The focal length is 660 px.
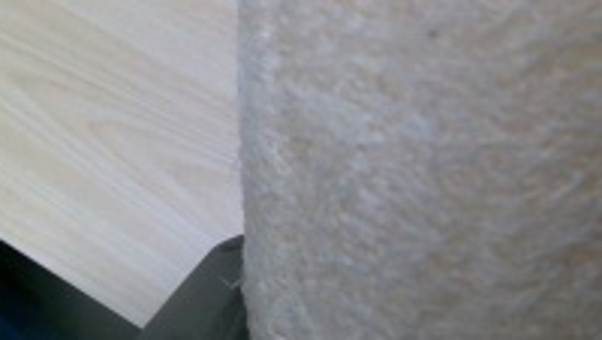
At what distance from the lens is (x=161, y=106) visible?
0.277 meters

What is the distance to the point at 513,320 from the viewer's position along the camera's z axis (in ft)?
0.174

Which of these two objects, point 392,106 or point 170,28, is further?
point 170,28

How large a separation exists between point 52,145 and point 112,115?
0.114 ft

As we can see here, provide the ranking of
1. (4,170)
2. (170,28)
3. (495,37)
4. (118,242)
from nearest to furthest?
(495,37) < (170,28) < (118,242) < (4,170)

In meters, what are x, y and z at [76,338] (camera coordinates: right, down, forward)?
(-0.120, 0.093, 0.380)

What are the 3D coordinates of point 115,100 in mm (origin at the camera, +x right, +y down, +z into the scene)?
(-72, -27, 286)

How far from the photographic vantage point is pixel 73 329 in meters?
0.381

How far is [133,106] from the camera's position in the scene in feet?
0.927

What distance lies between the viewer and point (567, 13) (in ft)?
0.138

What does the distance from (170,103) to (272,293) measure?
21.7cm

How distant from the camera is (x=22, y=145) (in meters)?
0.311

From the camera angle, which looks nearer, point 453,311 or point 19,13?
point 453,311

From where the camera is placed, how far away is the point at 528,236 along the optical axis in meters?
0.049

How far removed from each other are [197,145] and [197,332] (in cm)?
19.9

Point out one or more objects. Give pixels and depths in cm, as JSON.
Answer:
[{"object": "cream towel roll", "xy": [543, 245], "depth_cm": 4.9}]

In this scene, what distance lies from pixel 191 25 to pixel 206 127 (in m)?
0.039

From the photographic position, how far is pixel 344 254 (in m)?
0.057
